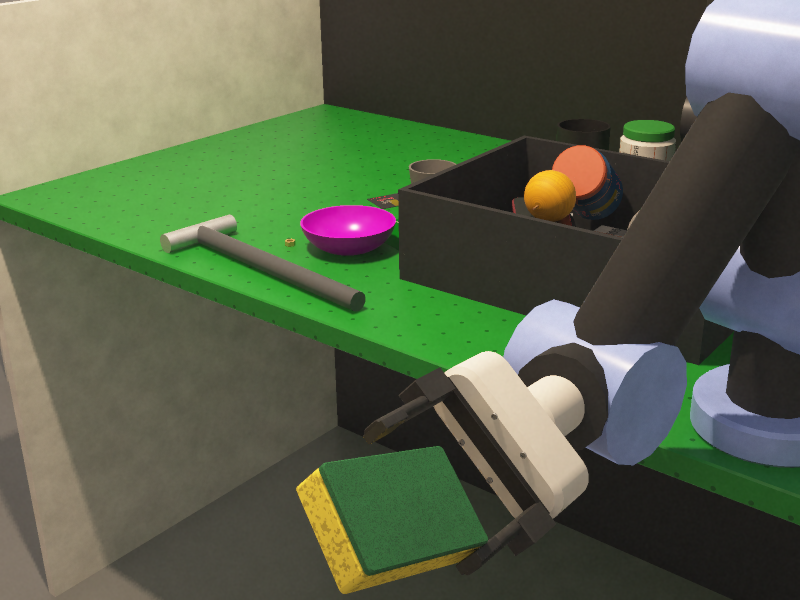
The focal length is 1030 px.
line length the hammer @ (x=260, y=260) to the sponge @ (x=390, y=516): 0.76 m.
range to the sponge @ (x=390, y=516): 0.62 m.
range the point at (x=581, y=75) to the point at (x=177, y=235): 0.77 m.
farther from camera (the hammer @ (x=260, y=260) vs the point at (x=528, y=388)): The hammer @ (x=260, y=260).
